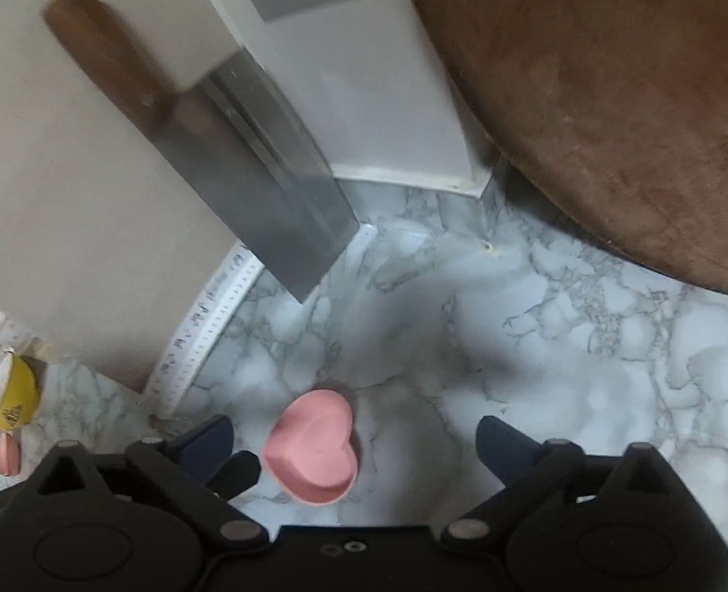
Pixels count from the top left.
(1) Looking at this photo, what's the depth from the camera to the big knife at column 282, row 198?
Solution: About 28.5 cm.
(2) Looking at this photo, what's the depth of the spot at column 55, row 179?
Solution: About 16.1 cm.
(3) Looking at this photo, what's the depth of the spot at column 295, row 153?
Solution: About 28.0 cm.
